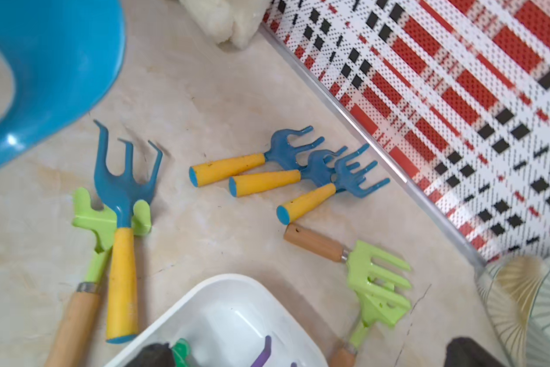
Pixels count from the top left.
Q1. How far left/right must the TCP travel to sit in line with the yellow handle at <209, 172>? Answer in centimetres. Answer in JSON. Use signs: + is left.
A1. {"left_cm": 12.8}

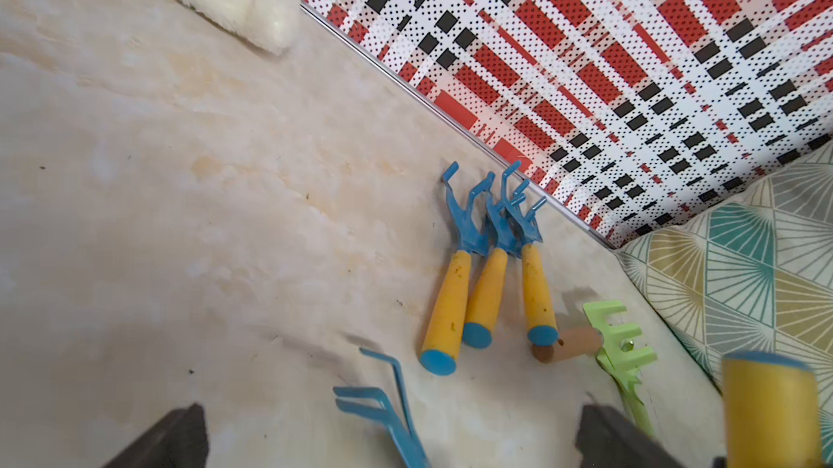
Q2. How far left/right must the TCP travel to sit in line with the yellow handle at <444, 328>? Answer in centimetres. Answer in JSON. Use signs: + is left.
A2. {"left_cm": -3.9}

